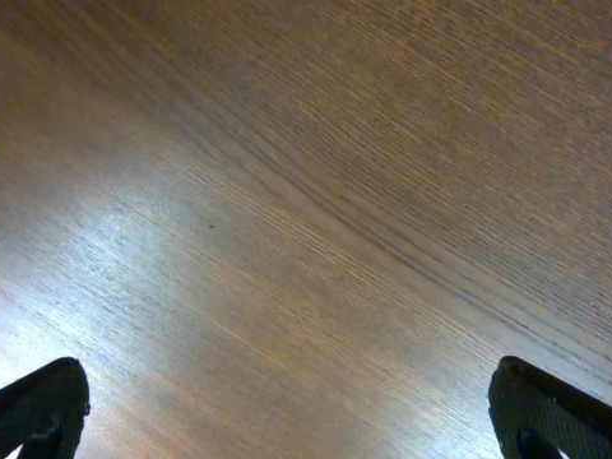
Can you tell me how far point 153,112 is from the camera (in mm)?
236

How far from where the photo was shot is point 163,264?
270mm

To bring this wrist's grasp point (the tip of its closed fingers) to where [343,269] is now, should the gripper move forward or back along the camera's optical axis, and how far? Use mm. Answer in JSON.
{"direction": "forward", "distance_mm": 142}

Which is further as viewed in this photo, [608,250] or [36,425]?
[608,250]

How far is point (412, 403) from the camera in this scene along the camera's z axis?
0.255 meters

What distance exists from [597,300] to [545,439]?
16.2 cm

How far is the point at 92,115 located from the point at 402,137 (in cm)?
18.4

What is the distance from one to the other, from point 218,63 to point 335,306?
0.151 m

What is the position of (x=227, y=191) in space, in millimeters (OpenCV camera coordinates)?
(-46, -22, 240)

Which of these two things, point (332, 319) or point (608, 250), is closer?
point (608, 250)

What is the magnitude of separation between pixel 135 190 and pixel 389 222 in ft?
0.514

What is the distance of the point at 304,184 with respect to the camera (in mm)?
226

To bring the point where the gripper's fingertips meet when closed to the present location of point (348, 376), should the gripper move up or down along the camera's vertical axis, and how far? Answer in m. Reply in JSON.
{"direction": "down", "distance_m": 0.059}

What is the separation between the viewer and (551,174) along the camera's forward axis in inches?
7.61

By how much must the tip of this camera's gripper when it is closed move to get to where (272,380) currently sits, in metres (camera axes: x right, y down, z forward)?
(-0.019, 0.068, 0.184)

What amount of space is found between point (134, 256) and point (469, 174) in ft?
0.697

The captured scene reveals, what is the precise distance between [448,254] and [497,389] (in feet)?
0.426

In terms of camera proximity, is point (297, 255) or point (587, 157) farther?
point (297, 255)

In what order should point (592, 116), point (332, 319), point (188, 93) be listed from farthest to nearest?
point (332, 319) → point (188, 93) → point (592, 116)

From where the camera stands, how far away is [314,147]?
0.218m

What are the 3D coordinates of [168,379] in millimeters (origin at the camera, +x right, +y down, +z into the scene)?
(-103, 112, 305)

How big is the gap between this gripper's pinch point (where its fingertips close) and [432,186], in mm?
144

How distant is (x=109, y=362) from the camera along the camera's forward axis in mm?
317

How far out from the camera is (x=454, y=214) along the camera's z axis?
0.692 feet

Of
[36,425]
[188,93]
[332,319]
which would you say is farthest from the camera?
[332,319]

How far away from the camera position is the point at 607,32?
0.171m

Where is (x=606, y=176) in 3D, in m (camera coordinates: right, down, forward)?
(0.134, -0.024, 0.188)
